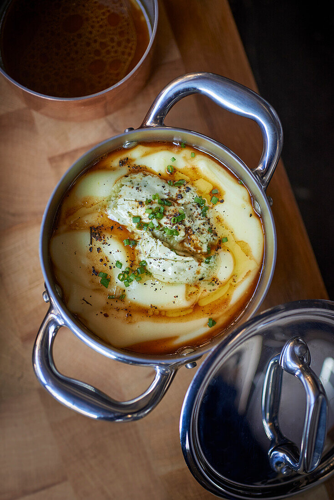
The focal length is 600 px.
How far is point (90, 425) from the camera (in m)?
0.361
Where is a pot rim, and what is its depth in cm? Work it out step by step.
Position in the image: (51, 281)
Opposite edges: (107, 355), (175, 127)
Span in pixels = sqrt((175 - 107)**2 + (355 - 127)**2) = 238 px
Actual span ~ 12.2 cm
Depth = focal length * actual span / span in pixels = 600 * 12.2 / 238 = 30.8 cm
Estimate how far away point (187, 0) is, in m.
0.368
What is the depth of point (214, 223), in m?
0.325
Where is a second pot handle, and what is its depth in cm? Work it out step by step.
Position in the image: (85, 391)
Opposite edges: (32, 356), (150, 410)
Span in pixels = sqrt((150 - 32)**2 + (410 - 356)**2) = 130 px
Actual span ~ 6.6 cm
Depth = focal length * actual span / span in pixels = 600 * 6.6 / 130 = 30.5 cm
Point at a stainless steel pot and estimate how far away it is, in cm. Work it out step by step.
Position in the image: (155, 133)
Opposite edges: (73, 408), (235, 83)
Span in pixels = sqrt((235 - 73)**2 + (408 - 83)**2) = 363 px
Actual span ~ 18.8 cm
Depth = focal length * actual span / span in pixels = 600 * 18.8 / 363 = 31.1 cm
